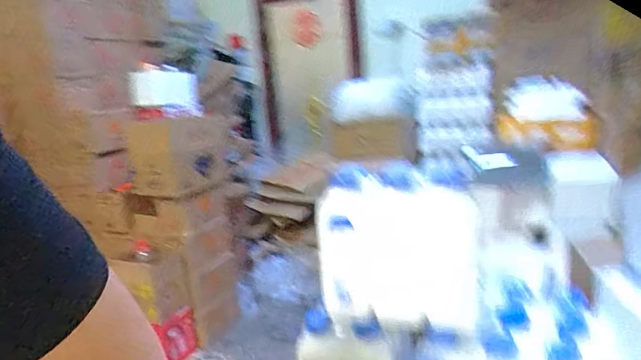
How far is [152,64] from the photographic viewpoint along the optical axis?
2082 mm

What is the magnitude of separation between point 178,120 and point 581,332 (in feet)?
5.400

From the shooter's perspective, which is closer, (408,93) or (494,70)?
(494,70)

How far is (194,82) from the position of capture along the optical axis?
2.210 meters

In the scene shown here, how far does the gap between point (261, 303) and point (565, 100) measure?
159.1 cm

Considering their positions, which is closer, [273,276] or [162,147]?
[162,147]

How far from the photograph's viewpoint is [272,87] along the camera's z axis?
9.532 ft

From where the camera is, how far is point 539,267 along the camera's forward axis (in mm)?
1012

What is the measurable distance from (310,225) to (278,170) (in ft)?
1.378

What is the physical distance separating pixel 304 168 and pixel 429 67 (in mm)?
933

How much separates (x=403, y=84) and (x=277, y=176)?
94.1 centimetres

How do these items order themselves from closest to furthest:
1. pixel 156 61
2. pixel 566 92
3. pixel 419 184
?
1. pixel 419 184
2. pixel 566 92
3. pixel 156 61

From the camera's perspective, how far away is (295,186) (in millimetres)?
2540

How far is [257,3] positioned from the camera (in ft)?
8.739

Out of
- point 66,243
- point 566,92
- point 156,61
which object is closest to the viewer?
point 66,243

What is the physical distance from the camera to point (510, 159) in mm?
1445

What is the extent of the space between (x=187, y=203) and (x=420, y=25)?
1.460 m

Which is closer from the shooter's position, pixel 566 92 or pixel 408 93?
pixel 566 92

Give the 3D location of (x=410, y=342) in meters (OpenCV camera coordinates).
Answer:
(0.120, 0.217, 0.581)

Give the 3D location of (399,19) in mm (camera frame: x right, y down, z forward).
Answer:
(452, -914, 2483)

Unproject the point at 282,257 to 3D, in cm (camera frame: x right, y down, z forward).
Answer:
(-20.8, 42.1, 235.3)

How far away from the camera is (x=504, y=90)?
1599 millimetres

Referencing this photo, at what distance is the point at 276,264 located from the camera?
229.9 centimetres
